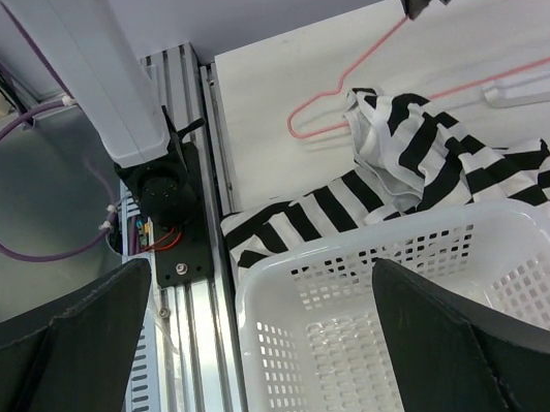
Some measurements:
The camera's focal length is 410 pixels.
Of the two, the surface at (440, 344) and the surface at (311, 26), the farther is the surface at (311, 26).
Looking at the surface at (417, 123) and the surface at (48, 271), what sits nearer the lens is the surface at (417, 123).
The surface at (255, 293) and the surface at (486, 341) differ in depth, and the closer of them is the surface at (486, 341).
